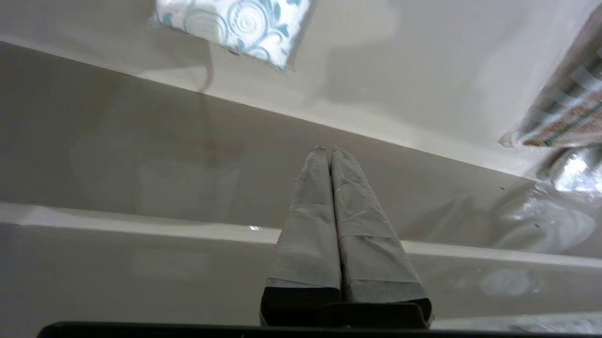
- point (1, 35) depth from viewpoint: 23.8 cm
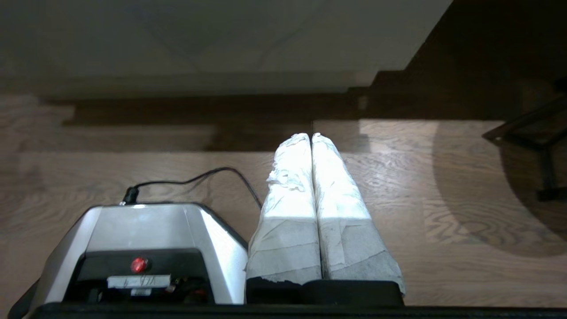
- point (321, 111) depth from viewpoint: 89.6 cm
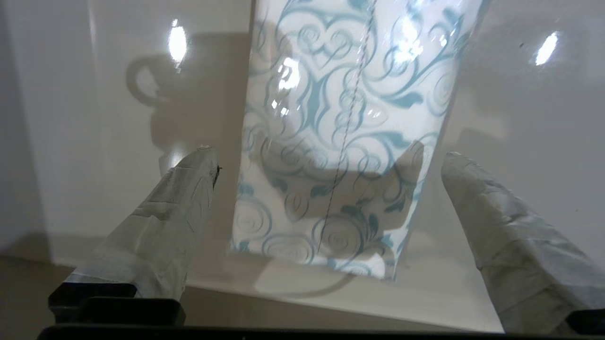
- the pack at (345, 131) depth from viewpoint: 15.0 cm
